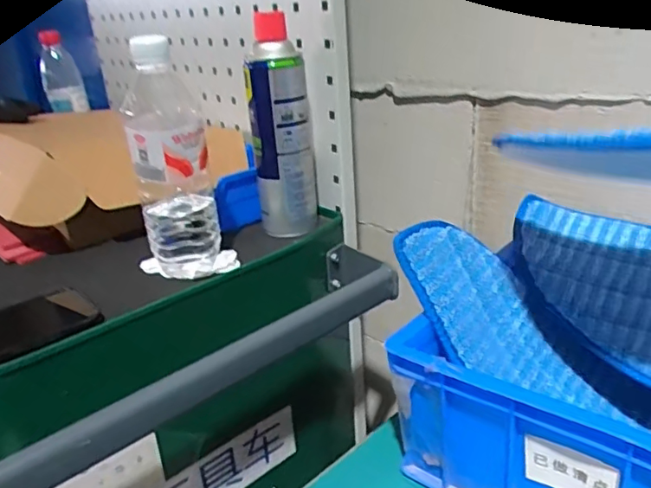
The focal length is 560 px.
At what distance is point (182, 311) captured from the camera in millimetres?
532

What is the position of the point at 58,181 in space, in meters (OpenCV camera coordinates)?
(-0.311, -0.073, 0.657)

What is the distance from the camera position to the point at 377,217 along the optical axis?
2.626ft

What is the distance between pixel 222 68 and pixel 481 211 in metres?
0.39

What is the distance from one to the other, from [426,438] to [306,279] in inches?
10.40

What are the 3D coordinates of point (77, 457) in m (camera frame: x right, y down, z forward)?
(-0.181, 0.156, 0.412)

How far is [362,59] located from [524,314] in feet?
1.28

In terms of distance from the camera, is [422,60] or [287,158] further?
[422,60]

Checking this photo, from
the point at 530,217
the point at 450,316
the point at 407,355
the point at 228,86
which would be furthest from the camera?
the point at 228,86

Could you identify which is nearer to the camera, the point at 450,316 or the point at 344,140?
the point at 450,316

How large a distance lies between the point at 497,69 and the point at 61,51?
751 millimetres

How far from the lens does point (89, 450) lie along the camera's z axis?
16.43 inches

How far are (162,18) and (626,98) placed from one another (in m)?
0.64

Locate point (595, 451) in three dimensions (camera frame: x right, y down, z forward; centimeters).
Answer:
(16.3, 12.5, 34.0)

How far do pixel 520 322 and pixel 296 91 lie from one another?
0.32 m

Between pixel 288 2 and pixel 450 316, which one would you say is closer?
pixel 450 316

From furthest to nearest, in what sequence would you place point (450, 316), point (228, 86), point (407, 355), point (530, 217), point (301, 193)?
1. point (228, 86)
2. point (301, 193)
3. point (530, 217)
4. point (450, 316)
5. point (407, 355)

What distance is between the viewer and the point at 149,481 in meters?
0.55

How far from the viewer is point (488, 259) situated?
0.49 m

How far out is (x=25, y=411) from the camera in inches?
18.58

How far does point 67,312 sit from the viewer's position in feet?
1.81

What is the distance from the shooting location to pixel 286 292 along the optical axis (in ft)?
2.12

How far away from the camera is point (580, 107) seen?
54.3 cm
